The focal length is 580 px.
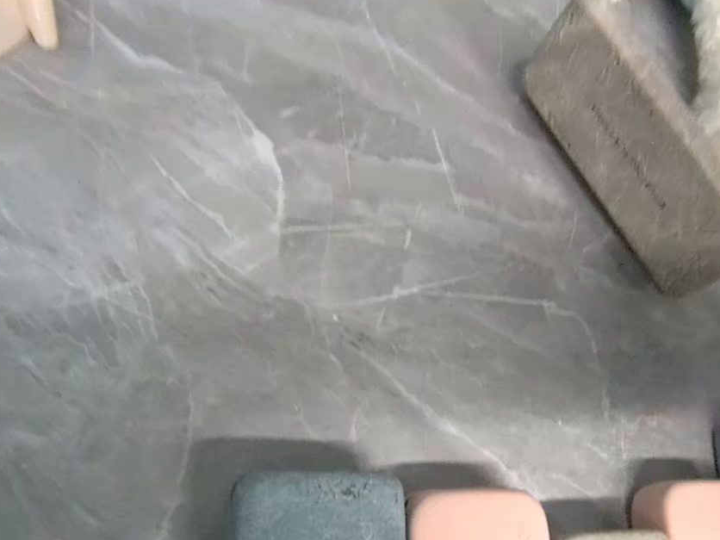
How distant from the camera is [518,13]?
0.422 metres

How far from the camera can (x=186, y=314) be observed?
0.271m

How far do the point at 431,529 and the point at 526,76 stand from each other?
264mm

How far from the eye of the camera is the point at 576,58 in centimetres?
31.9

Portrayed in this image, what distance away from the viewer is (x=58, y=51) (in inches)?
12.17

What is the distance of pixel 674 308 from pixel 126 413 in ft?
1.041

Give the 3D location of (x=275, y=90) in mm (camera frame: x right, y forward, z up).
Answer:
(-41, 334, 85)

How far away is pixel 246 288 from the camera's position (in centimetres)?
28.3

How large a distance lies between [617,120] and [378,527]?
240 millimetres

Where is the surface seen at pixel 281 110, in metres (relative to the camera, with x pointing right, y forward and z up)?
(-0.038, 0.330, 0.075)

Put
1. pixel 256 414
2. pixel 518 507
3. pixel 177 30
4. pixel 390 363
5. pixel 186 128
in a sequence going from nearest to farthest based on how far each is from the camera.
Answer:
1. pixel 518 507
2. pixel 256 414
3. pixel 390 363
4. pixel 186 128
5. pixel 177 30

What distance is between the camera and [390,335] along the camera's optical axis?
0.291 meters

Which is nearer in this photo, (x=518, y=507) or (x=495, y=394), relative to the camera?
(x=518, y=507)

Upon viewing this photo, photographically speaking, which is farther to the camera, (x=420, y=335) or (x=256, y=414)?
(x=420, y=335)

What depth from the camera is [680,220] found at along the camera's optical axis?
0.996ft

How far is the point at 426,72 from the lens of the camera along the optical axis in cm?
37.2

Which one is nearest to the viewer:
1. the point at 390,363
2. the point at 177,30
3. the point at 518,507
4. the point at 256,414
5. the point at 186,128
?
the point at 518,507

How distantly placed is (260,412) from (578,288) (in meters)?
0.196

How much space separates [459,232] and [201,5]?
174mm

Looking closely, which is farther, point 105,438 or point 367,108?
point 367,108

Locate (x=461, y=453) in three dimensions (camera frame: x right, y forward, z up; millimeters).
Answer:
(50, 273, -86)

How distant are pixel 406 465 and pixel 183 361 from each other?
4.21 inches

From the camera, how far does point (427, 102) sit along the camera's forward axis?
36.2cm
